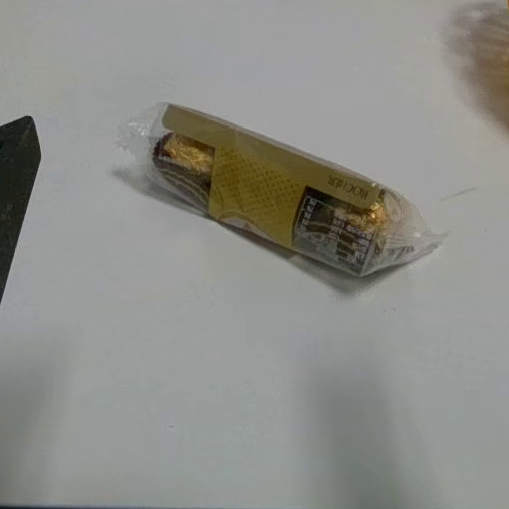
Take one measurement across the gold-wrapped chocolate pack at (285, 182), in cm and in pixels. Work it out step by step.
Actual size ≈ 3.9 cm
Endpoints: (262, 238), (299, 148)
Size in pixels = √((299 − 262)² + (238 − 148)²) = 97 px
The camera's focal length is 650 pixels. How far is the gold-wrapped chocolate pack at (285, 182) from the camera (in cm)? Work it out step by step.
Depth = focal length × actual size / size in pixels = 650 × 3.9 / 97 = 26.1 cm
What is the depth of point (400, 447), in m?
0.200
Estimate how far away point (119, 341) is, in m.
0.233
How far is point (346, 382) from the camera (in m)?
0.218
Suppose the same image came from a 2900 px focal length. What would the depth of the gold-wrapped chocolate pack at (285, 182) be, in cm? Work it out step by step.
Depth = focal length × actual size / size in pixels = 2900 × 3.9 / 97 = 116.6 cm
